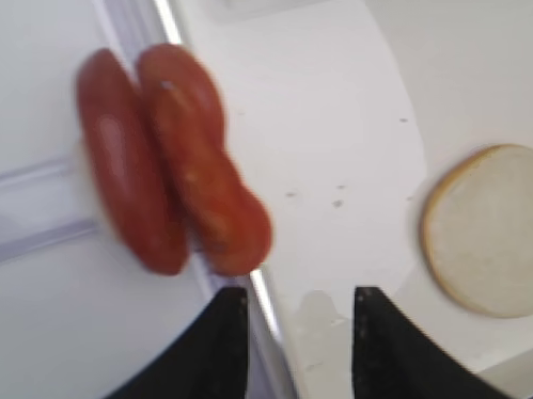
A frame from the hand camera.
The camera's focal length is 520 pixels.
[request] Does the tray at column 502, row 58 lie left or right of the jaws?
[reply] The tray at column 502, row 58? right.
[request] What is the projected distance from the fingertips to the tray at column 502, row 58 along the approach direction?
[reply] Close to 7.1 in.
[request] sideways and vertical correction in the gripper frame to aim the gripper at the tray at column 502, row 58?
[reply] Go 4.2 in right and 1.6 in up.
